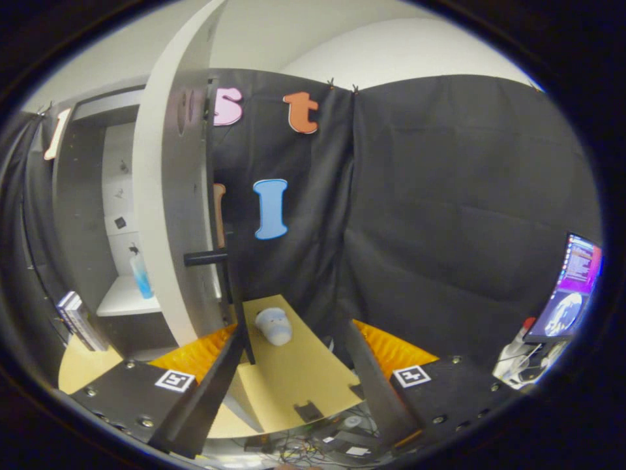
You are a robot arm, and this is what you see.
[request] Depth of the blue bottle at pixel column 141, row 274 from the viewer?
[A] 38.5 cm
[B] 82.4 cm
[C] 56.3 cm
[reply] A
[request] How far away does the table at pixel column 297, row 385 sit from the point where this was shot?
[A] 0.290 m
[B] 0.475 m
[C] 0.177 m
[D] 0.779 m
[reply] B
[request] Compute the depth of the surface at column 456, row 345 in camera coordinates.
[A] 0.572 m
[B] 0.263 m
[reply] A
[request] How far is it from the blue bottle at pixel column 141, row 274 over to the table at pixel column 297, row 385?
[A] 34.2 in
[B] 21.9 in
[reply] B
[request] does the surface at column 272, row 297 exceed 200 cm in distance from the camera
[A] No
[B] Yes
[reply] A
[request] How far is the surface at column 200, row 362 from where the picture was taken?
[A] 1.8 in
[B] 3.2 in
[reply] B
